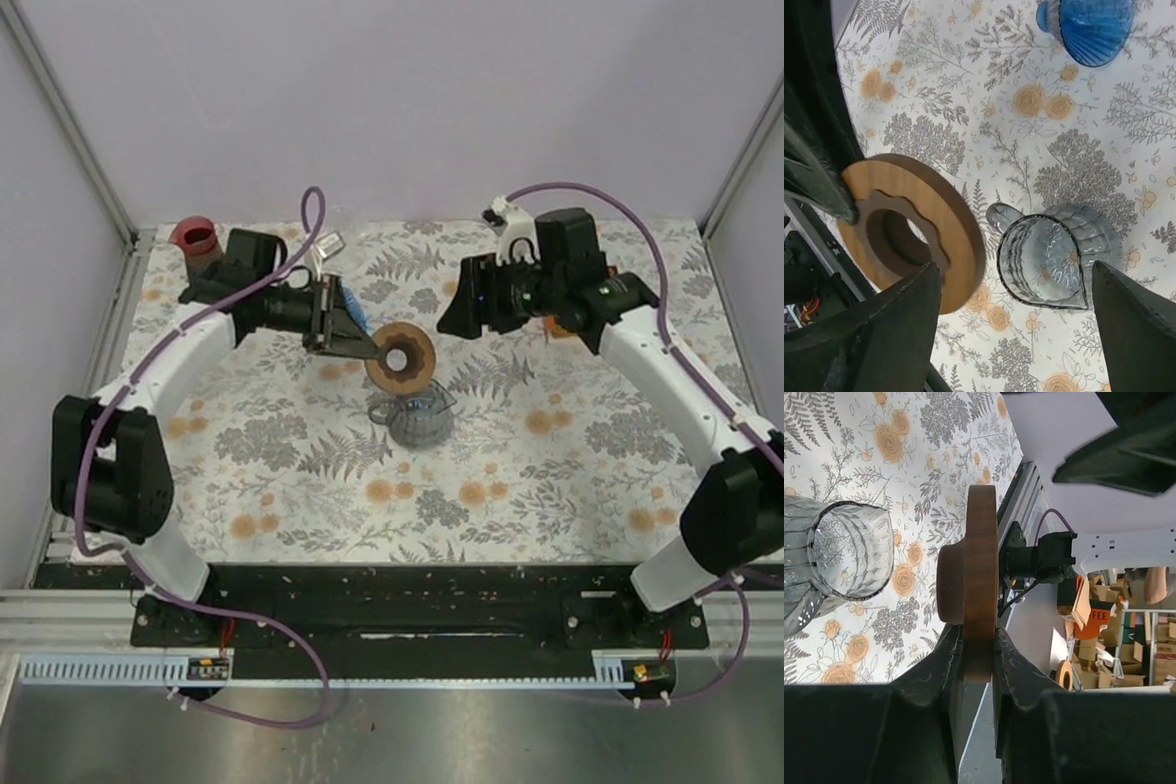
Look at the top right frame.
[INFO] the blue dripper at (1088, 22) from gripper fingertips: 31 centimetres
